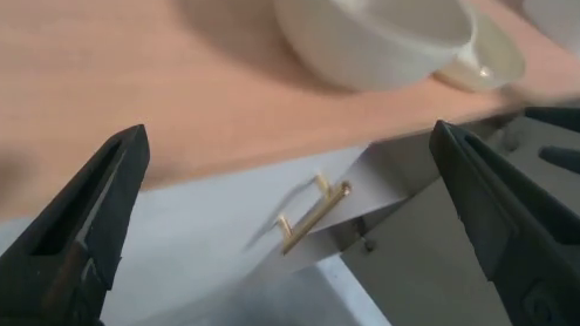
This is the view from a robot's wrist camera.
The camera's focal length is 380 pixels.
From where this photo was taken, how far away is pixel (266, 65) in m? Digits only.
0.242
Checking: how far is pixel (142, 68) from my camera right now in m? Digits only.
0.194
Which of pixel (8, 48) and pixel (9, 172) is at the greater distance from the camera?
pixel (8, 48)
depth from camera for pixel (320, 101)
[m] Digits only.
0.239
Is pixel (29, 11) less than 0.14 m from the camera?
no
